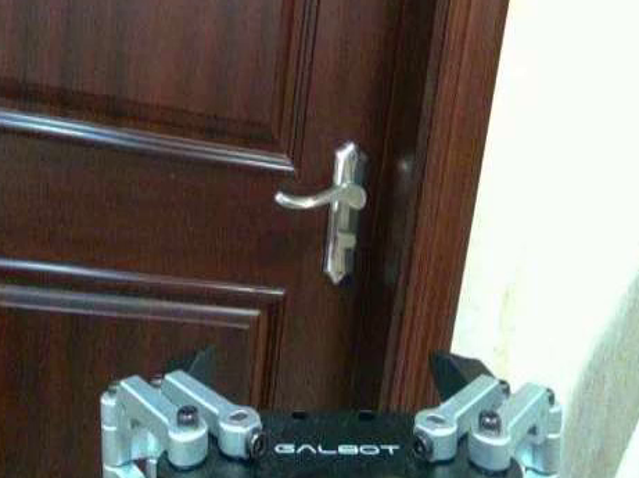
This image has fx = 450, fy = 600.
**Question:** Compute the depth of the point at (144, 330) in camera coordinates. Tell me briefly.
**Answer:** Somewhere near 585 mm.

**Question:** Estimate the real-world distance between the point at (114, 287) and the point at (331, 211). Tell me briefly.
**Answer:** Approximately 289 mm.

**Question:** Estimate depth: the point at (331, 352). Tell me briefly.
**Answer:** Around 648 mm.

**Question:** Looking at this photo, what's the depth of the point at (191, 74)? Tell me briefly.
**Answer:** Depth: 538 mm.

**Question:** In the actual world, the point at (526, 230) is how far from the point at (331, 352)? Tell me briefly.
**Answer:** It's about 282 mm.

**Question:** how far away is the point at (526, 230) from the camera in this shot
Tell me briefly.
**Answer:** The depth is 574 mm.

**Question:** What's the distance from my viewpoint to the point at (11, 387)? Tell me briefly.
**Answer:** It's 562 mm away.

